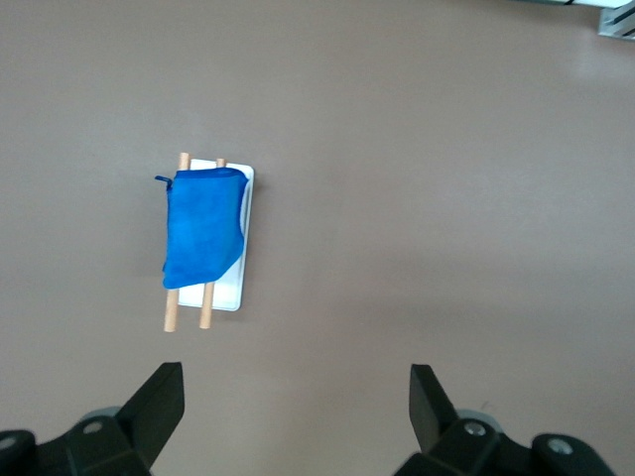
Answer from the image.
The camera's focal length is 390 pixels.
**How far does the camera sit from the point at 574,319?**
667 mm

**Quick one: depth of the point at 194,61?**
612 mm

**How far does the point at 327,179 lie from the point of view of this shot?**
635 mm

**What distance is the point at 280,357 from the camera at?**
661 mm

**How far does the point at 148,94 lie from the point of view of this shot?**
615 mm

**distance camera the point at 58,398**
657 mm

